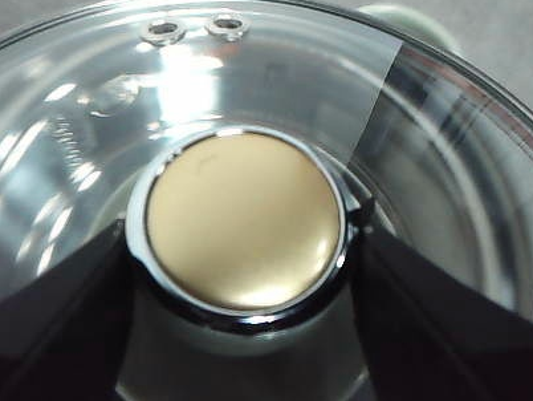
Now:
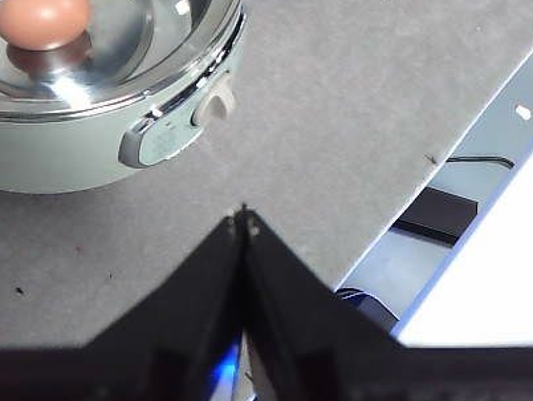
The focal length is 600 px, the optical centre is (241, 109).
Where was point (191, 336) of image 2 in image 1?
on the gripper
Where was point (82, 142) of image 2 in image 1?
out of view
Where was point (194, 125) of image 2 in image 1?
out of view
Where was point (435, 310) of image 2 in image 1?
out of view
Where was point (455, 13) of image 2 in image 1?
out of view
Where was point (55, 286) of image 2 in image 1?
out of view
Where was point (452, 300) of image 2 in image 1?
out of view
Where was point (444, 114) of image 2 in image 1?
out of view
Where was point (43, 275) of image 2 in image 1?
out of view
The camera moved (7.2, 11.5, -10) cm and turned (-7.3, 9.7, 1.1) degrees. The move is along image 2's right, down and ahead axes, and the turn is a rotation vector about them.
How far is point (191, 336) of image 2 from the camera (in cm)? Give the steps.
Match in image 1: it moves with the camera, so can't triangulate
Depth by eye ≈ 8.1 cm
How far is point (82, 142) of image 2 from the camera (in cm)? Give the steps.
Match in image 1: out of view, so can't triangulate
Depth by eye ≈ 32.6 cm
